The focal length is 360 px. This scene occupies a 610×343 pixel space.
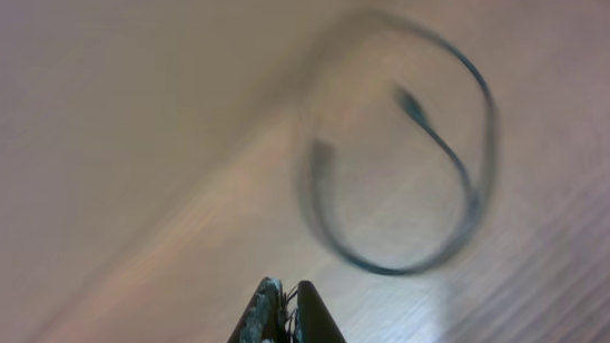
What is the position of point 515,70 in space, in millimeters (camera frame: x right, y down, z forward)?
(191, -91, 329)

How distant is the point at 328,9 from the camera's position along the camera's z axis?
347 millimetres

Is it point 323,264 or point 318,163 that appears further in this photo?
point 318,163

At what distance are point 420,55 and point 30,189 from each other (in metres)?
0.387

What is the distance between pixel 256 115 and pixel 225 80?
60 millimetres

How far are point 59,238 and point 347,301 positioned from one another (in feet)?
0.928

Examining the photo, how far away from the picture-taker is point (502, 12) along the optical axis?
359 millimetres

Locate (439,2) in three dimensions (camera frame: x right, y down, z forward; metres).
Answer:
(0.147, -0.186, 0.396)

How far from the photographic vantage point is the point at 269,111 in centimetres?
39.2

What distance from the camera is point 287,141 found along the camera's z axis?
0.399 meters

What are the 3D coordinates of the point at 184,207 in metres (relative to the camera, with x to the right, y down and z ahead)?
(-0.139, 0.042, 0.412)

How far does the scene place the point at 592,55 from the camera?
0.309 m

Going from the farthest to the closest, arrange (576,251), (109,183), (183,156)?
(183,156)
(109,183)
(576,251)

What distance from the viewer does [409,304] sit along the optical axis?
11.22 inches

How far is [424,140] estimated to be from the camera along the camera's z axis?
1.103ft

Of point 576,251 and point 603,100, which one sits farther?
point 603,100

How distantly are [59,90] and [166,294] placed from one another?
227 millimetres

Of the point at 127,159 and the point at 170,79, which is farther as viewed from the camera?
the point at 127,159

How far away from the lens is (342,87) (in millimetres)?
400

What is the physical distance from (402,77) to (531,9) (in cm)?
13.4

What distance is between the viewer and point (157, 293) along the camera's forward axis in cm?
38.5

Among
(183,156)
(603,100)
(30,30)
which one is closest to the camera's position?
(30,30)

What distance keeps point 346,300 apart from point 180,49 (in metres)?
0.249
